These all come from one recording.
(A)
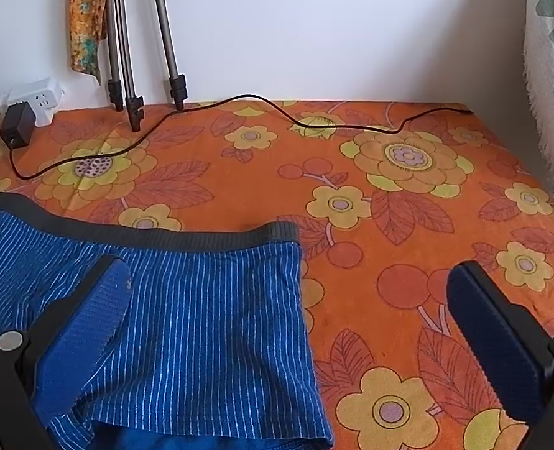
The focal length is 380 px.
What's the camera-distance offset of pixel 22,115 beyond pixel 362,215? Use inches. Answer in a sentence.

Pixel 22,115 is farther by 3.3 in.

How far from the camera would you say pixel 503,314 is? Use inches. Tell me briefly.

Depth: 3.2 in.

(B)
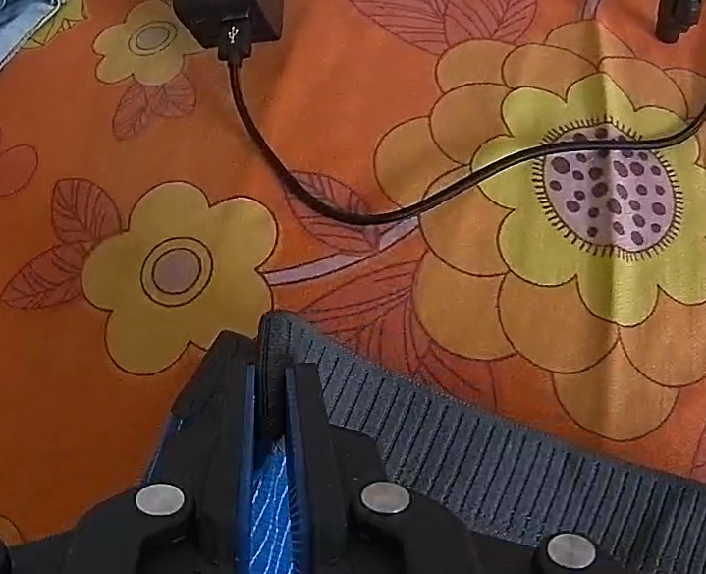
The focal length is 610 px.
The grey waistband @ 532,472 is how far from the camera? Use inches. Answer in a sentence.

That's 5.4 in.

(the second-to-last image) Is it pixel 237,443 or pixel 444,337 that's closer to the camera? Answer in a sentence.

Pixel 237,443 is closer to the camera.

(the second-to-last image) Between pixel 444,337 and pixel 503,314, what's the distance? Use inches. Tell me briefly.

8.8 in or so.

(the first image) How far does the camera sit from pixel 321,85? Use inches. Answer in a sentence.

I'd estimate 23.2 in.

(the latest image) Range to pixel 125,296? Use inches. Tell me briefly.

About 8.1 in from the camera.

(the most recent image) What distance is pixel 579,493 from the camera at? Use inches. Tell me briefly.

About 5.3 in from the camera.

